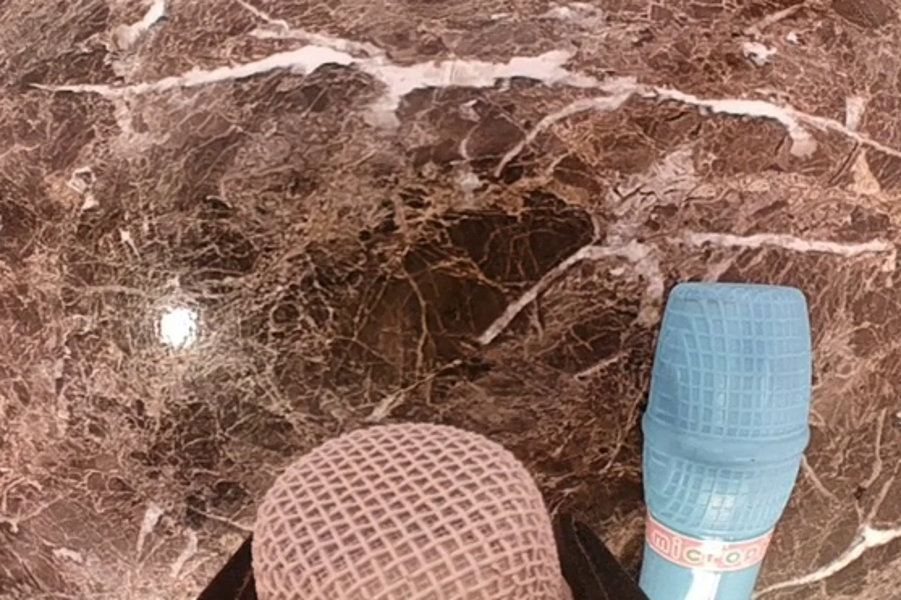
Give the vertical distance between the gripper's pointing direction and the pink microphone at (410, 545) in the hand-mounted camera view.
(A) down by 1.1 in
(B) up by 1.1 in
B
